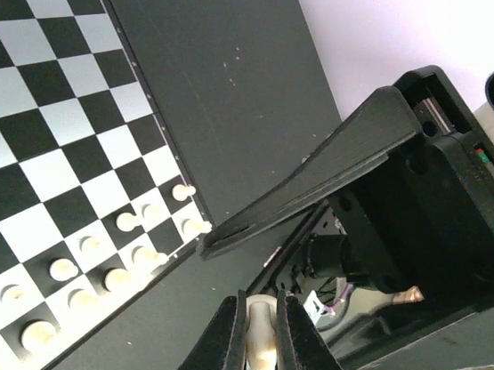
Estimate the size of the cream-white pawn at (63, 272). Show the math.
Actual span ≈ 1.7 cm
Edge pixels: (57, 259), (68, 280)
Span in the image = sqrt((68 - 57)^2 + (280 - 259)^2) = 24 px
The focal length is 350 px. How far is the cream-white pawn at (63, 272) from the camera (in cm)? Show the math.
Depth = focal length * actual span / span in the image = 350 * 1.7 / 24 = 24.8 cm
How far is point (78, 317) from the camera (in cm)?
26.5
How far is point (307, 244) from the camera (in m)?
0.518
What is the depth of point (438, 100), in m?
0.127
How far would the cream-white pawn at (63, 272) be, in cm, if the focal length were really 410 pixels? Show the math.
Depth = focal length * actual span / span in the image = 410 * 1.7 / 24 = 29.0 cm
